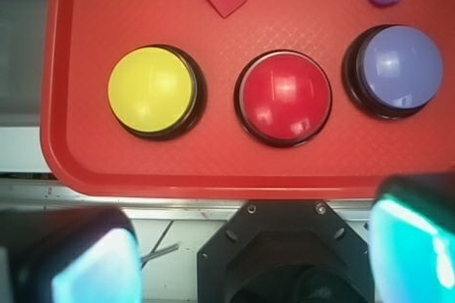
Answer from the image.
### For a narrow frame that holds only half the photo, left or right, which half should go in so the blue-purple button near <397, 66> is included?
right

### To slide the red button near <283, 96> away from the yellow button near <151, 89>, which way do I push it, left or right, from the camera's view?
right

